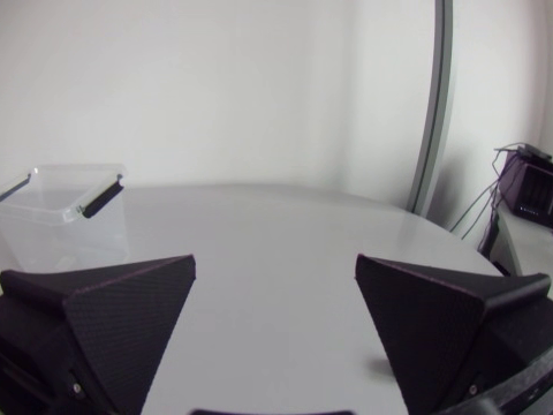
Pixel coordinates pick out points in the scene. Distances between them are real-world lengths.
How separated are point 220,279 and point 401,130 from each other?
76.3 centimetres

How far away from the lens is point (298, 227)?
23.21 inches

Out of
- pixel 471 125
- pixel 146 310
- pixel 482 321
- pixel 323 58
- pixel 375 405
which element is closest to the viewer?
pixel 482 321

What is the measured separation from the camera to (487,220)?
3.664 ft

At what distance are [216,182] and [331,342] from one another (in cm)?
59.6

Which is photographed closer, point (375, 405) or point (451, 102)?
point (375, 405)

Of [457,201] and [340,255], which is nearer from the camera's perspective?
[340,255]

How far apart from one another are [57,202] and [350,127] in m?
0.834

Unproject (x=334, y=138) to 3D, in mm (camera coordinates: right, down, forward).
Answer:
(183, -214, 790)

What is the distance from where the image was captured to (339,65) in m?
0.680

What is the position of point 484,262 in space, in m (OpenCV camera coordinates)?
(0.487, 0.136, 0.464)

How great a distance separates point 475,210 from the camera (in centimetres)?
106.4

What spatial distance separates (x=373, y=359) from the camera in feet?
0.972

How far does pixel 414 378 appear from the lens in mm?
63

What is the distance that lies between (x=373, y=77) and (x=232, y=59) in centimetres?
43.9

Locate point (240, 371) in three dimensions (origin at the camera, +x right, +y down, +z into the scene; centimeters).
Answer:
(-4.5, 20.6, 28.0)

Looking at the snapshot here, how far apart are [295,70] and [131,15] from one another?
1.680 ft

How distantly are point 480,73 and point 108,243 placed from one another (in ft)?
4.586

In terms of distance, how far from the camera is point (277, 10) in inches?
22.71

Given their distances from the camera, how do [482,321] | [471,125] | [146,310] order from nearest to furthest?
[482,321] → [146,310] → [471,125]

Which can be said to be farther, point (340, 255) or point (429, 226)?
point (429, 226)

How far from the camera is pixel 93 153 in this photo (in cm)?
66.6

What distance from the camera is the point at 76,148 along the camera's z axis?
0.643 meters
